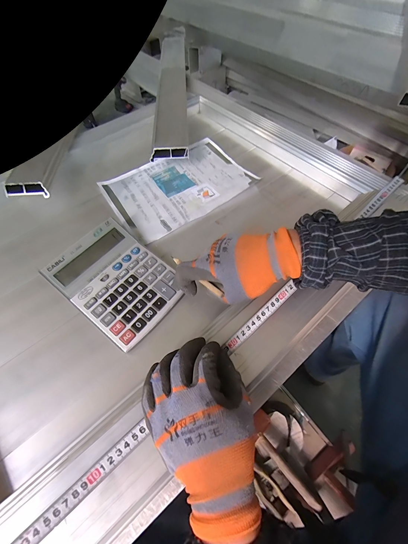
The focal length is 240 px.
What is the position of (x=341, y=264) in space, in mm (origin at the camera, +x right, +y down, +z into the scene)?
(149, -9, 263)

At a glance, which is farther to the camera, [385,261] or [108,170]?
[108,170]

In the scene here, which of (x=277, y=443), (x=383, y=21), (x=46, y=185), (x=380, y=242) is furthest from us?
(x=383, y=21)

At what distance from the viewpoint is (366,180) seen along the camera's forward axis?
48.7 cm

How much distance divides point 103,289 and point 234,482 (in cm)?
29.6

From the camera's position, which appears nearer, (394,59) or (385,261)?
(385,261)

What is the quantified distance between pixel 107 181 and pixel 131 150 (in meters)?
0.15

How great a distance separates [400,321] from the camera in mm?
434

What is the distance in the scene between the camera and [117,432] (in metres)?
0.27

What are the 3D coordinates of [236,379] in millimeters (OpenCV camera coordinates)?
(35, 117, 264)

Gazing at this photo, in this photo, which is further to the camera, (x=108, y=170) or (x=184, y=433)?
(x=108, y=170)

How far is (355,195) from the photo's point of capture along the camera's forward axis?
0.48 meters

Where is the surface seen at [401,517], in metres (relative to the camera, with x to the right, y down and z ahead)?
(0.222, 0.275, 0.272)

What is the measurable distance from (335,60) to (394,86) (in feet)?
0.80

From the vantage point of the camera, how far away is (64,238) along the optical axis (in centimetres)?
46.2

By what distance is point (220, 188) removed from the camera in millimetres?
521

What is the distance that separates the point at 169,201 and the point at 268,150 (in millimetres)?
282

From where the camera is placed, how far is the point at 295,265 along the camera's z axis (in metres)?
0.28

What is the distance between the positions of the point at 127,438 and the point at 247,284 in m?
0.22

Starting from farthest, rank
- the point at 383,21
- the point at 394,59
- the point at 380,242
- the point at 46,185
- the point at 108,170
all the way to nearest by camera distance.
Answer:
1. the point at 383,21
2. the point at 394,59
3. the point at 108,170
4. the point at 46,185
5. the point at 380,242

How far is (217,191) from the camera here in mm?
518

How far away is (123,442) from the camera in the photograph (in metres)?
0.26

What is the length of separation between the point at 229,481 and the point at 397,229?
290 millimetres
